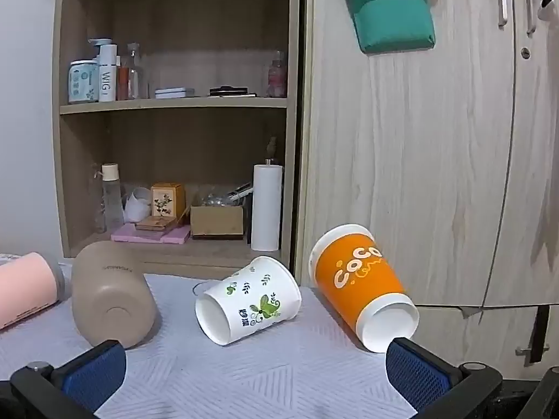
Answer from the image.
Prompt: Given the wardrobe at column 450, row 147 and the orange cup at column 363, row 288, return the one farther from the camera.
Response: the wardrobe

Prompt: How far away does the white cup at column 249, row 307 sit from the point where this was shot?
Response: 14.0 in

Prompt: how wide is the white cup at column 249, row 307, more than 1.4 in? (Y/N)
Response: Y

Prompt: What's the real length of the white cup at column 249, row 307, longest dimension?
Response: 3.9 in

